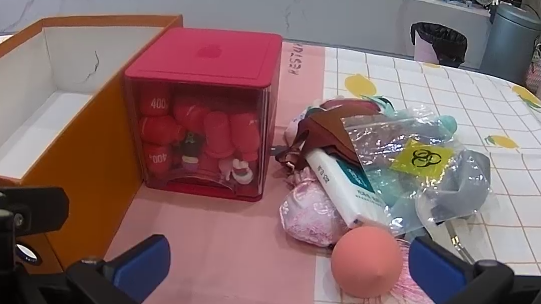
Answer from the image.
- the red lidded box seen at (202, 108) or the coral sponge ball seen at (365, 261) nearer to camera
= coral sponge ball
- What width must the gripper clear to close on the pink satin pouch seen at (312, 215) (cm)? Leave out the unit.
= 4.4
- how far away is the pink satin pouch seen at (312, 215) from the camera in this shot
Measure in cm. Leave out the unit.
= 29.7
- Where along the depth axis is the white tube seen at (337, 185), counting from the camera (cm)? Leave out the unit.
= 29.7
